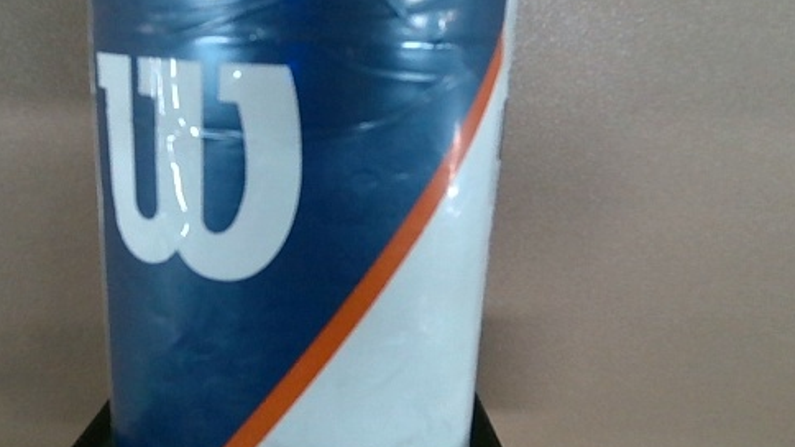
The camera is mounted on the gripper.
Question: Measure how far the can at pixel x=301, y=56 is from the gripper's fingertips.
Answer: Around 113 millimeters, I'd say.

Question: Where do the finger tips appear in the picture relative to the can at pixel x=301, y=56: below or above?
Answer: The finger tips appear below the can at pixel x=301, y=56 in the picture.

